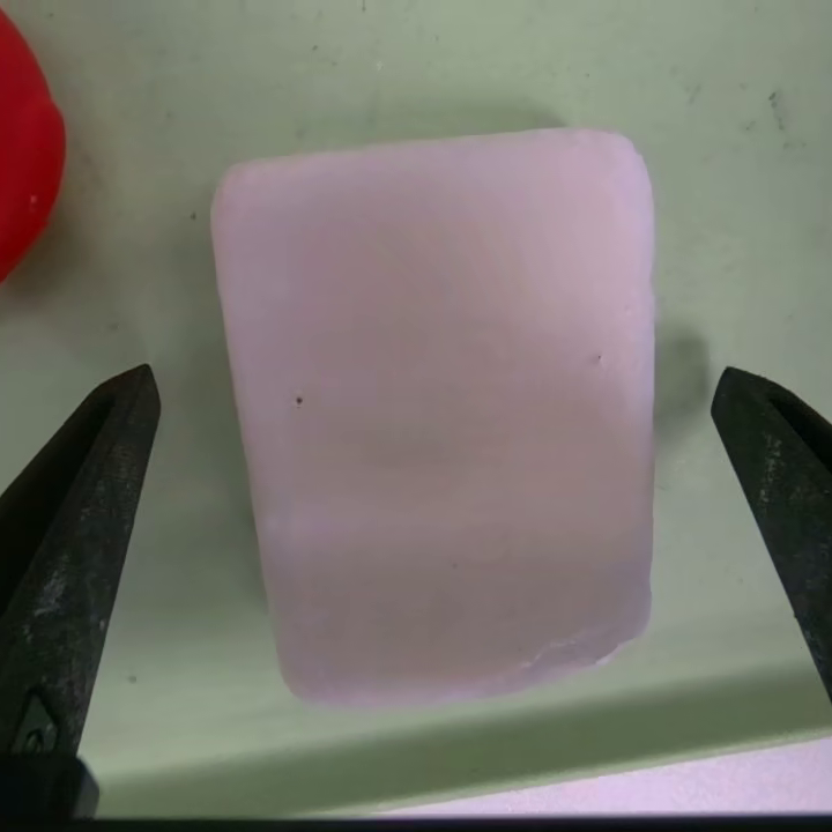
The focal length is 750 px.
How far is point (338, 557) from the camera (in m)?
0.108
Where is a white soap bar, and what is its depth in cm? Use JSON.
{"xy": [436, 292], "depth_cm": 9.8}
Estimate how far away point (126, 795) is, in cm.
14.9
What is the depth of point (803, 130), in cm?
12.1
